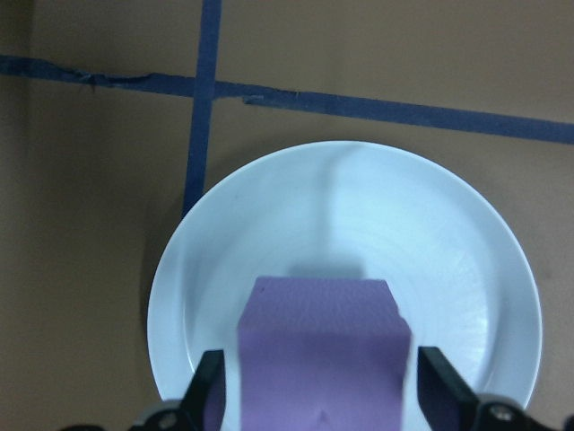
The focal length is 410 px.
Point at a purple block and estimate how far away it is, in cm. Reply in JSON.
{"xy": [322, 345], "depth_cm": 16.4}
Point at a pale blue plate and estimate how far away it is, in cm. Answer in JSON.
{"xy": [359, 224], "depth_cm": 21.5}
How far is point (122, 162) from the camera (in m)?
0.22
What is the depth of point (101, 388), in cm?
23.4
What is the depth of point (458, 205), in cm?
20.7
